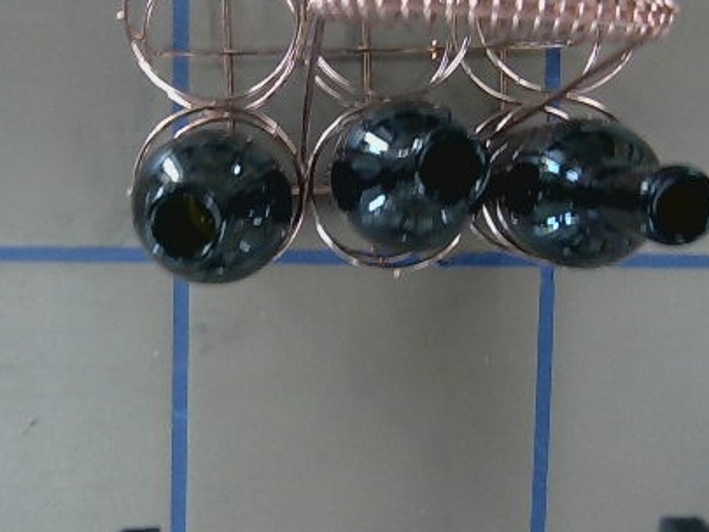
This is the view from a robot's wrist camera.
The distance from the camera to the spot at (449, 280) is 52.9 cm.
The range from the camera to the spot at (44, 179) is 50.7 cm.
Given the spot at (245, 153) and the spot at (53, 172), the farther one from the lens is the spot at (53, 172).
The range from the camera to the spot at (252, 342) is 52.5 cm.
